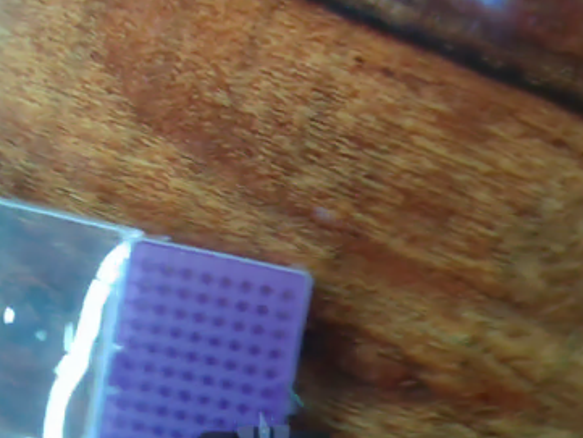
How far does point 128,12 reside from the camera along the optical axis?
36.3 cm

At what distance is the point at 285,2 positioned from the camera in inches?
14.21

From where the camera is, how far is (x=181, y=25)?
0.36m

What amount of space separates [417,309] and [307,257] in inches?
2.38

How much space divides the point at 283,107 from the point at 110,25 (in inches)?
3.73

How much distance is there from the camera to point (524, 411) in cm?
36.4

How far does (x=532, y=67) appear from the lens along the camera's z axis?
14.13 inches

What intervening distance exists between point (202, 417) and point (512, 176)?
0.616ft

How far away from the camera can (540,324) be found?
36.3cm

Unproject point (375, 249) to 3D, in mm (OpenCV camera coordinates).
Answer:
(42, 15, 364)

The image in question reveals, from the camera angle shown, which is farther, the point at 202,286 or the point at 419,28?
the point at 419,28

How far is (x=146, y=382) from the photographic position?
12.67 inches

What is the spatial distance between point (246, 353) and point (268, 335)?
13 millimetres

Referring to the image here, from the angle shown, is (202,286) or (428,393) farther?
(428,393)

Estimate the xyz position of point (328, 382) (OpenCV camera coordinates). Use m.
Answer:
(0.019, 0.082, 0.366)

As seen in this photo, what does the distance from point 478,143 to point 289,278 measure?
119 millimetres

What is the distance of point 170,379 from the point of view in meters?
0.32

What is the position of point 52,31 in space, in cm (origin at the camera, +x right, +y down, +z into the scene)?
(-11.9, -9.3, 36.4)

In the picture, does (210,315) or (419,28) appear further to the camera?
(419,28)

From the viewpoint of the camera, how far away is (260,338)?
0.32 metres

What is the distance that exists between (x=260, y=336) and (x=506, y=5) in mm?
198
